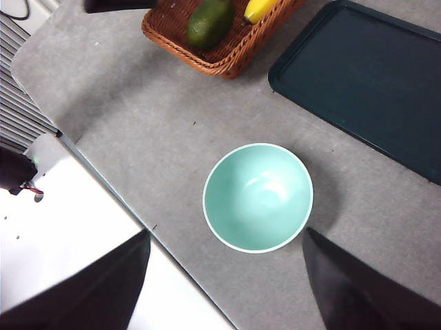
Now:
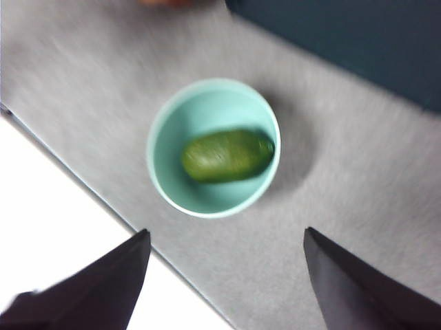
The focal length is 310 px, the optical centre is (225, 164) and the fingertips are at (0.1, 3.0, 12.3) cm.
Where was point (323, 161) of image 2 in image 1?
[345, 215]
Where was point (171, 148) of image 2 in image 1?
[219, 192]
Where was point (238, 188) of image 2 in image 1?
[273, 232]
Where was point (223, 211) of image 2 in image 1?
[259, 249]
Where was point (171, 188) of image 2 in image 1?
[218, 225]
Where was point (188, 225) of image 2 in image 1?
[225, 261]
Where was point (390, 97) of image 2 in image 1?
[401, 168]
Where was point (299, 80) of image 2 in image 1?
[326, 147]
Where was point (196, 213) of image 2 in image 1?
[235, 247]
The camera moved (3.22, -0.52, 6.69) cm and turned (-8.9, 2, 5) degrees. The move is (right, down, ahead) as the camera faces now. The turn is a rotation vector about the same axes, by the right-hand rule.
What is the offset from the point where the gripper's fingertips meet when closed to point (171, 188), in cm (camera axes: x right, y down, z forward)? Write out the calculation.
Match in image 1: (218, 225)
Lens distortion: small
Corrected for the turn = (218, 225) rotated by (8.9, -2, -5) degrees = (211, 177)
Shift in x = 211 - 171 = 40 px
Pixels from centre = 211 - 225 = -14 px
Depth = (focal length × move right - pixels from centre × move ahead) / shift = (310 × 3.22 - (-14) × 6.69) / 40 = (998.2 - (-93.66)) / 40 = 1091.86 / 40 = 27.3 cm
Right of the camera = (x - centre x) × depth / focal length = (171 - 225) × 27.3 / 310 = -4.8 cm
Down from the camera = (y - centre y) × depth / focal length = (188 - 164) × 27.3 / 310 = 2.1 cm
From the fingertips = (right, down, depth) - fingertips = (-4.8, 2.1, 27.3) - (0.1, 3.0, 12.3) = (-4.9, -0.9, 15.0) cm
Between the fingers? no
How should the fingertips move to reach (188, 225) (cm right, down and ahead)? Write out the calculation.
Match in image 1: (225, 261)
Lens distortion: small
Corrected for the turn = (225, 261) rotated by (8.9, -2, -5) degrees = (220, 210)
Shift in x = 220 - 188 = 32 px
Pixels from centre = 220 - 225 = -5 px
Depth = (focal length × move right - pixels from centre × move ahead) / shift = (310 × 3.22 - (-5) × 6.69) / 32 = (998.2 - (-33.45)) / 32 = 1031.65 / 32 = 32.2 cm
Right of the camera = (x - centre x) × depth / focal length = (188 - 225) × 32.2 / 310 = -3.8 cm
Down from the camera = (y - centre y) × depth / focal length = (225 - 164) × 32.2 / 310 = 6.3 cm
From the fingertips = (right, down, depth) - fingertips = (-3.8, 6.3, 32.2) - (0.1, 3.0, 12.3) = (-3.9, 3.3, 19.9) cm
Between the fingers? no
